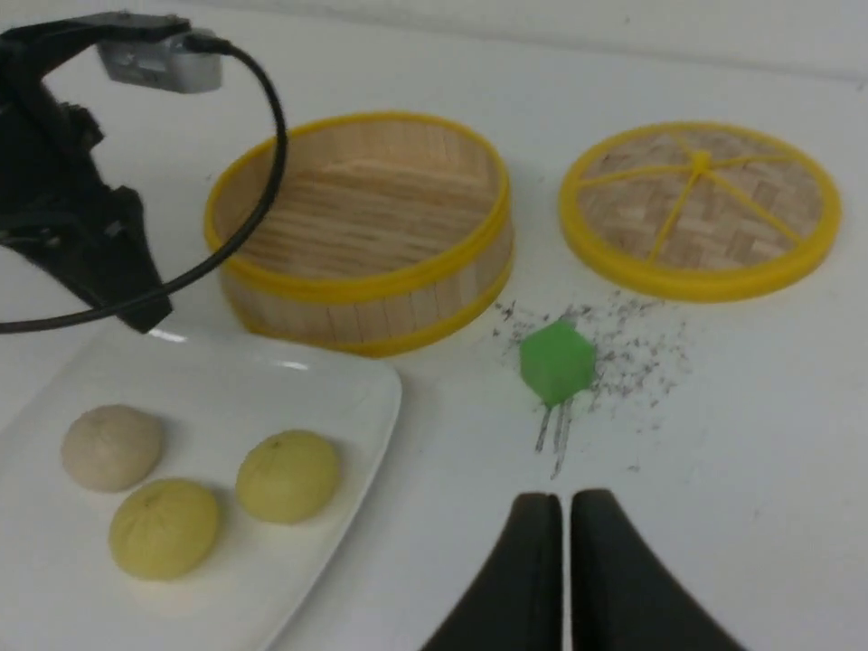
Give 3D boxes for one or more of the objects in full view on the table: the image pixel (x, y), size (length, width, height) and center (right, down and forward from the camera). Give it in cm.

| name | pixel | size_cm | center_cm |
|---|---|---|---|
| green block | [558, 363] | [3.8, 3.5, 3.6] | [7.9, 2.7, 52.4] |

